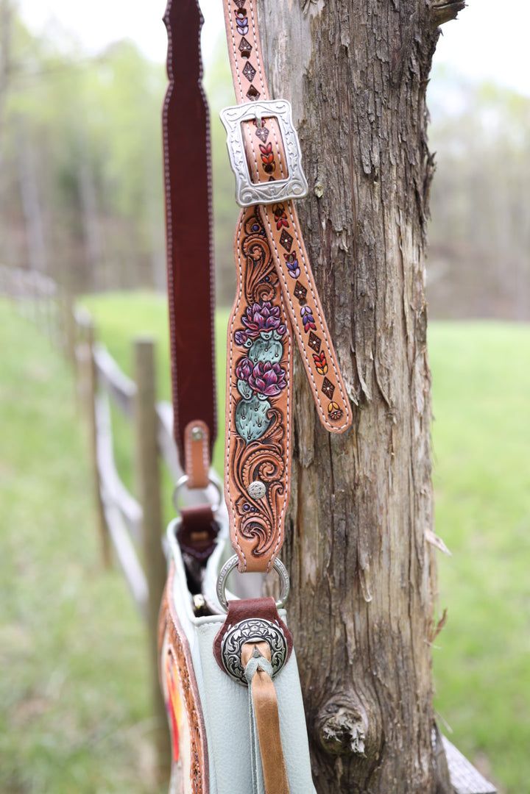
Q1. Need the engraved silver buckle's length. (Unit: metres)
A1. 0.061

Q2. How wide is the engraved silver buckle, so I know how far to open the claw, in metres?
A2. 0.042

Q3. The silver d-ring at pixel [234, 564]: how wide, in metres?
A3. 0.044

